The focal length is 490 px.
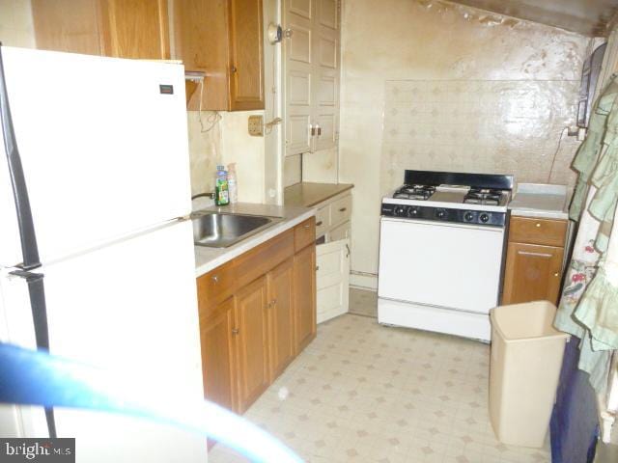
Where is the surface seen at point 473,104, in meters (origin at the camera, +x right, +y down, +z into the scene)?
(1.20, -0.92, 3.57)

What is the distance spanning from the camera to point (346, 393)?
8.67 feet

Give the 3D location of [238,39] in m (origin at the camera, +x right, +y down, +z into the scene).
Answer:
(-0.35, -0.95, 2.43)

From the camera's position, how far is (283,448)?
2221 millimetres

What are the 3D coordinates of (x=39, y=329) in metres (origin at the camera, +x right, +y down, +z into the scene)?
(-0.63, 0.23, 1.14)

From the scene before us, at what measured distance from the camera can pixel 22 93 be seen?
1.04 metres

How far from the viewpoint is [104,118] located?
126 cm

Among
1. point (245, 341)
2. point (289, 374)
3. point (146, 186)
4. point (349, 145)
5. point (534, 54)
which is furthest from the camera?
point (349, 145)

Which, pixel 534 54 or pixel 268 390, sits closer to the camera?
pixel 268 390

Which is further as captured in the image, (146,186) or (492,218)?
(492,218)

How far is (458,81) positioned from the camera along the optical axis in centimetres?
357

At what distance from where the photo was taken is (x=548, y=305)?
242 cm

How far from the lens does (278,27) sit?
273cm

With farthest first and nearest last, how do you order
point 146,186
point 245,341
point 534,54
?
point 534,54
point 245,341
point 146,186

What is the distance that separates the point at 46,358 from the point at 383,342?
2367mm

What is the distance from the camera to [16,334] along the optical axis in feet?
3.64

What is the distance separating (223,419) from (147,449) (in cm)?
72

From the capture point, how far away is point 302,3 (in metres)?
3.07

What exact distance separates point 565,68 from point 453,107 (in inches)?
29.7

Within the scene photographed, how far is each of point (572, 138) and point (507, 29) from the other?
2.84ft

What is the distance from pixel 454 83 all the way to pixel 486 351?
1903 millimetres

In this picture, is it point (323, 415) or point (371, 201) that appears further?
point (371, 201)

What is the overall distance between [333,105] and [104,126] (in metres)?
2.72
